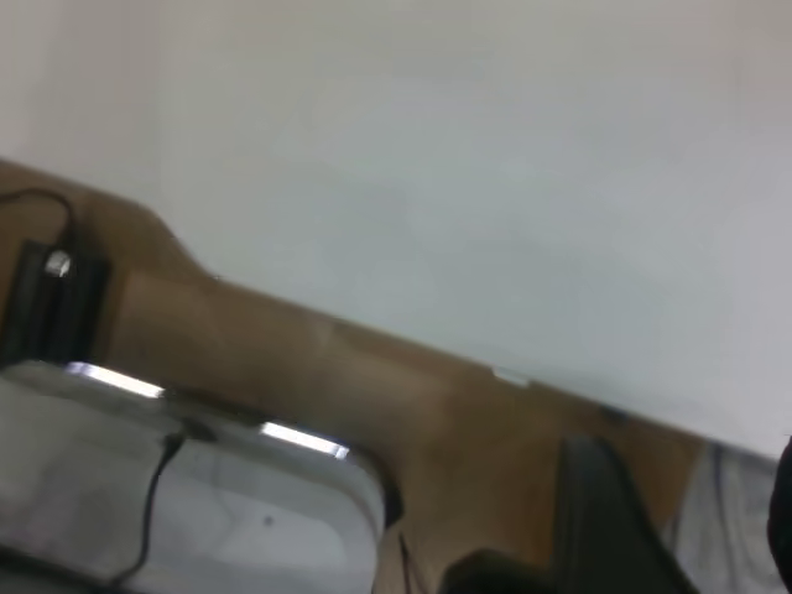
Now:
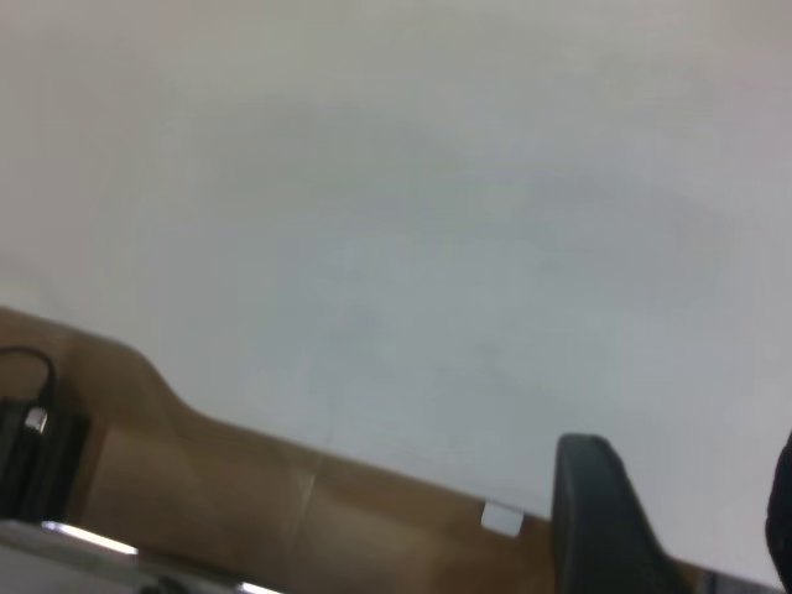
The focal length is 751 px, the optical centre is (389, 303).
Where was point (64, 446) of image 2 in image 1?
[87, 289]
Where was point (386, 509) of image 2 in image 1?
[401, 356]
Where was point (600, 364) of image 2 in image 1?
[621, 234]
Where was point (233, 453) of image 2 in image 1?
[252, 300]
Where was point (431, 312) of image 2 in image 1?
[445, 176]
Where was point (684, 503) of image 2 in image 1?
[695, 375]
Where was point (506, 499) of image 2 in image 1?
[514, 368]
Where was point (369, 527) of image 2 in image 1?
[384, 373]
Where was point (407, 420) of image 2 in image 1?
[417, 288]
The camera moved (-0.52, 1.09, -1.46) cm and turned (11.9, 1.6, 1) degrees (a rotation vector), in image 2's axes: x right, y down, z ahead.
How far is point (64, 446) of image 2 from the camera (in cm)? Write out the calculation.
Same point in image 1: (87, 289)
Lens distortion: small
Corrected for the turn = (87, 289) rotated by (-11.9, -1.6, -1) degrees = (58, 453)
Disparity in y = 453 - 446 = 7 px, too small to triangulate
Estimated depth ≈ 122.4 cm
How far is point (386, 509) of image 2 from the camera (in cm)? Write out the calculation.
Same point in image 1: (401, 356)
Lens distortion: small
Corrected for the turn = (401, 356) rotated by (-11.9, -1.6, -1) degrees = (382, 517)
Disparity in y = 517 - 509 = 8 px, too small to triangulate
Estimated depth ≈ 124.4 cm
